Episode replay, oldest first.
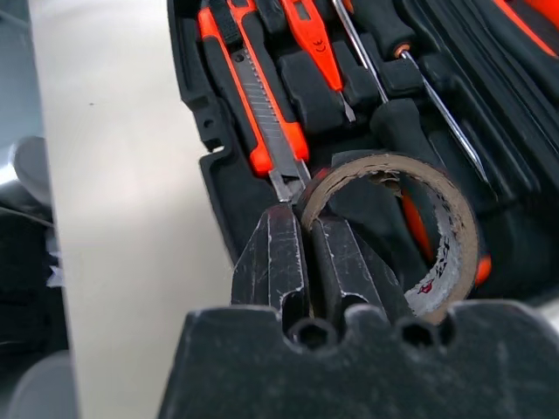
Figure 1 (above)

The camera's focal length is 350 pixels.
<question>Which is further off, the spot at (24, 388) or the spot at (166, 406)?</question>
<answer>spot at (24, 388)</answer>
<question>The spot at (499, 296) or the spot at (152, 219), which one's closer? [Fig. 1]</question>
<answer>spot at (499, 296)</answer>
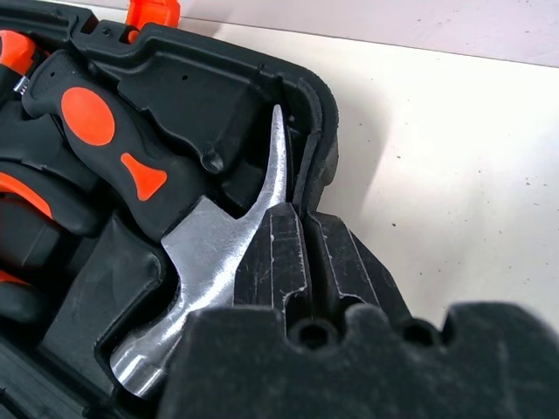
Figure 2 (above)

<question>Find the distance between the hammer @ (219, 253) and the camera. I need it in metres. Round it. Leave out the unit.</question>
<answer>0.11</answer>
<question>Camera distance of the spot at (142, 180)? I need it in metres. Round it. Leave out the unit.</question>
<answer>0.12</answer>
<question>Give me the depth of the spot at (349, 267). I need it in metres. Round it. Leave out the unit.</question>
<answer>0.07</answer>
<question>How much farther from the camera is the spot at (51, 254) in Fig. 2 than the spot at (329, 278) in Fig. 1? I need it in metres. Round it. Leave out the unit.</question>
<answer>0.07</answer>
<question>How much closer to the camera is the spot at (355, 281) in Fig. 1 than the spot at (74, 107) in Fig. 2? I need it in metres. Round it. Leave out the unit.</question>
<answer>0.08</answer>
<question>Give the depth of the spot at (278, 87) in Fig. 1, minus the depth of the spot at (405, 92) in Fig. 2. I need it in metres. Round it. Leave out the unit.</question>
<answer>0.05</answer>
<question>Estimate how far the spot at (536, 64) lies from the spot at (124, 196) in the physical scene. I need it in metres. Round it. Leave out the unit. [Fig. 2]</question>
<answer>0.16</answer>
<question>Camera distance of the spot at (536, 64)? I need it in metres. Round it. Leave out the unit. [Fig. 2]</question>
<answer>0.12</answer>
